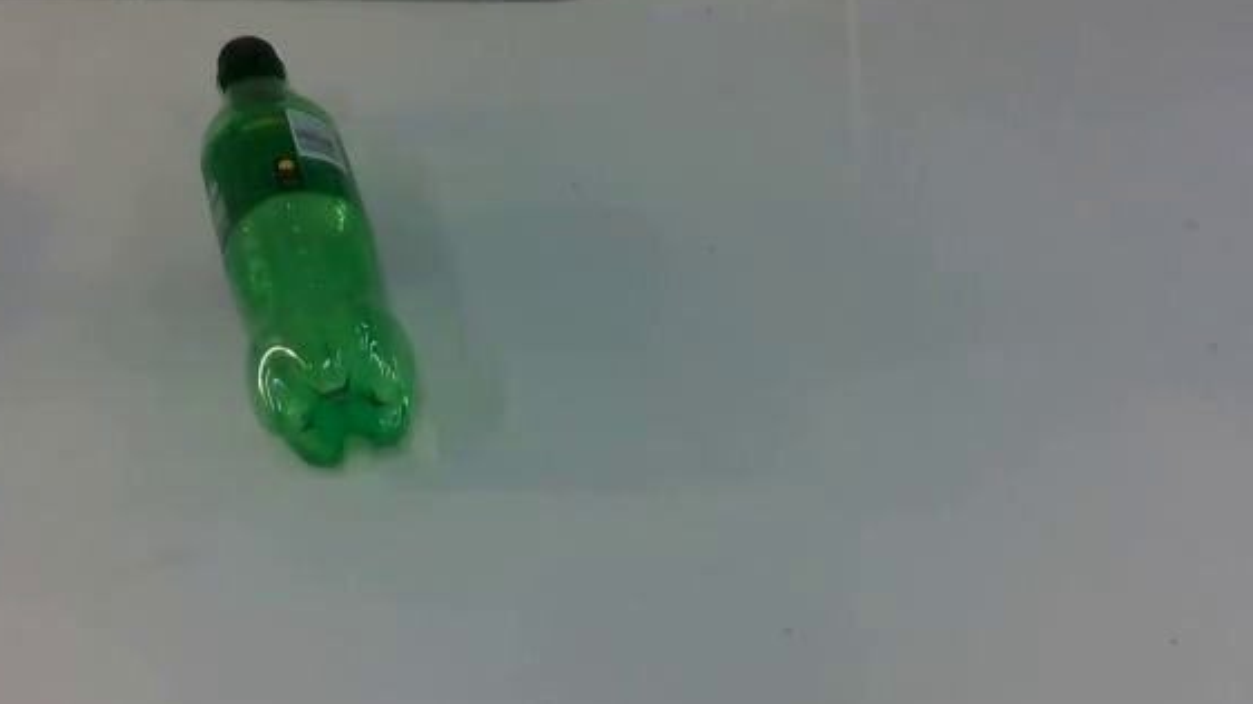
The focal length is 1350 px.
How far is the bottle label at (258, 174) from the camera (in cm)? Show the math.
Physical span ≈ 5.6 cm
Endpoints: (207, 190), (342, 150)
Span in pixels = sqrt((342 - 207)^2 + (190 - 150)^2) = 141 px
Distance = focal length * physical span / span in pixels = 1350 * 5.6 / 141 = 53.6 cm
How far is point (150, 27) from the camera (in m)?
0.717
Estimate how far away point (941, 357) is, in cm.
54.1
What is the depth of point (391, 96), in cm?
66.9
